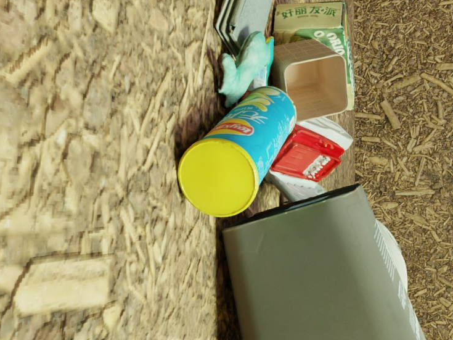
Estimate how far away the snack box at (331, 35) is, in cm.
97.3
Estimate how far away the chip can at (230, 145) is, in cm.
57.6
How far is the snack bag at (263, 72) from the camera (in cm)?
70.5
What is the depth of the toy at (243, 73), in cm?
61.2
